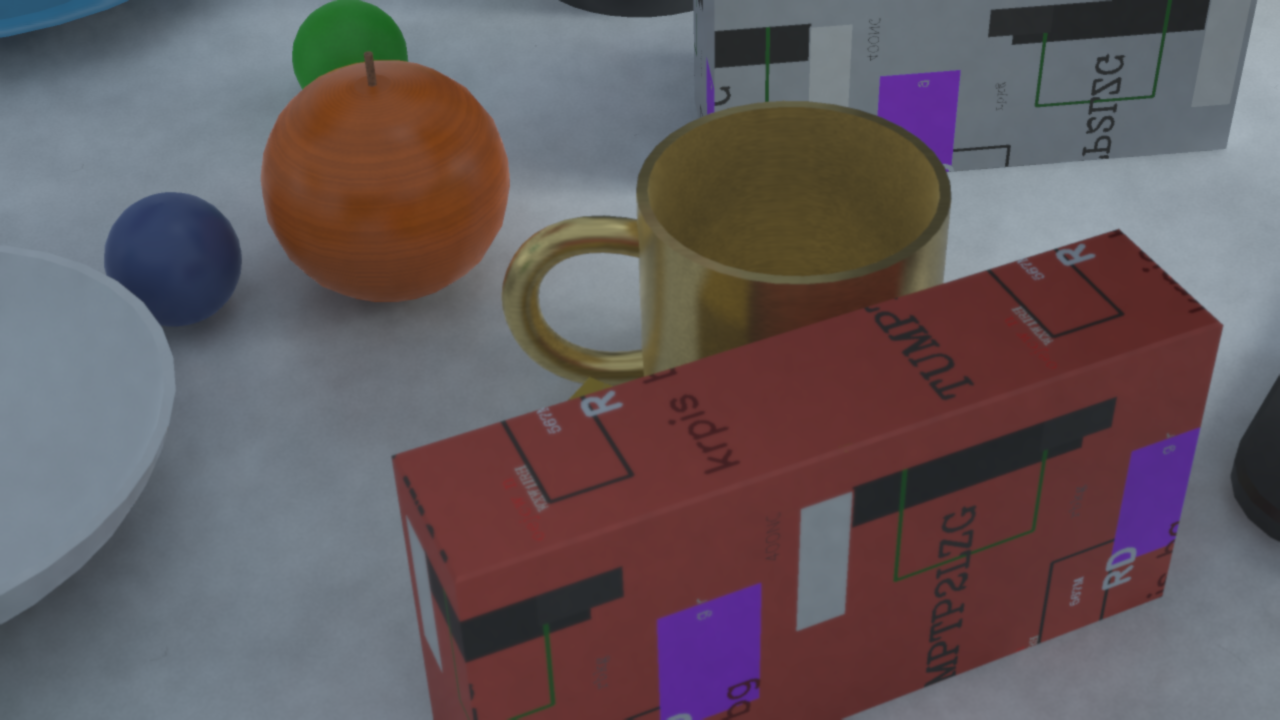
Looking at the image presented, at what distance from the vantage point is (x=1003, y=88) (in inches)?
23.31

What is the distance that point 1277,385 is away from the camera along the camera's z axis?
51.4 centimetres

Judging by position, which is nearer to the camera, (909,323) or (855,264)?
(909,323)

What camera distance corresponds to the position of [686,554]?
0.383 meters

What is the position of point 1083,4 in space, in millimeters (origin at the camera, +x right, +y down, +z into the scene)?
(136, -109, 575)

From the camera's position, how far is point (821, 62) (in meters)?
0.579

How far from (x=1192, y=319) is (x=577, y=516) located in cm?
14.6

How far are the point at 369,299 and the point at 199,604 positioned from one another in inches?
4.48

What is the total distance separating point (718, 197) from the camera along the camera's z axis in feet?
1.691

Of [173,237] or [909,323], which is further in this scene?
[173,237]

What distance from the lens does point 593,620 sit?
0.383 m

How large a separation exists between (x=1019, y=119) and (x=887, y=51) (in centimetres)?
5.3

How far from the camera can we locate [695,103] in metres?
0.646

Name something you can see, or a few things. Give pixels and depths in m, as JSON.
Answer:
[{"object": "ball", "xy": [175, 256], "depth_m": 0.536}]

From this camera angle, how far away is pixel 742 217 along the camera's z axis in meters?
0.523

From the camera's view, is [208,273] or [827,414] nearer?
[827,414]

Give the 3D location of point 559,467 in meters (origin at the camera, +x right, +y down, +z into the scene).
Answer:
(-0.016, 0.022, 0.382)

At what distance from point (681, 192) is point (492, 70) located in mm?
185
